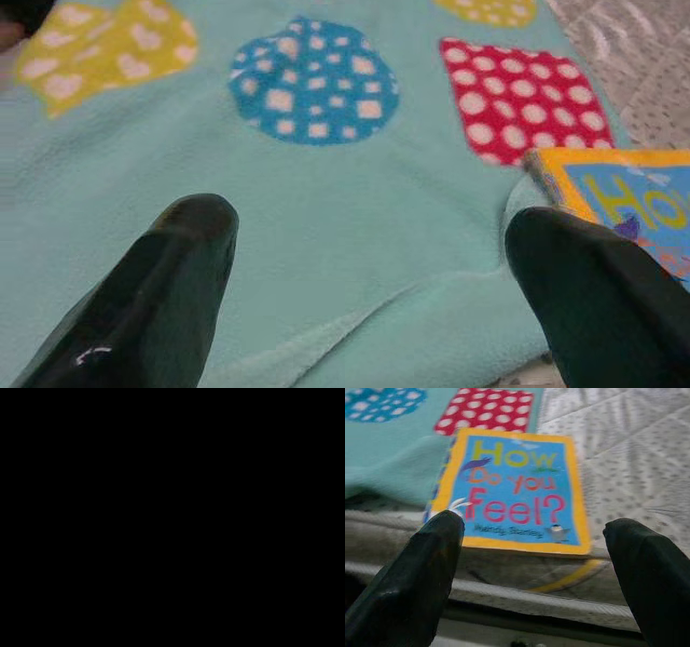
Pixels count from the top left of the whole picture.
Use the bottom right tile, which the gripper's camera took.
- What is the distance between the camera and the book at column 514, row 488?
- 25.8 centimetres, roughly.
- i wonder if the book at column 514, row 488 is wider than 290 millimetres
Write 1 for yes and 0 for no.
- 0
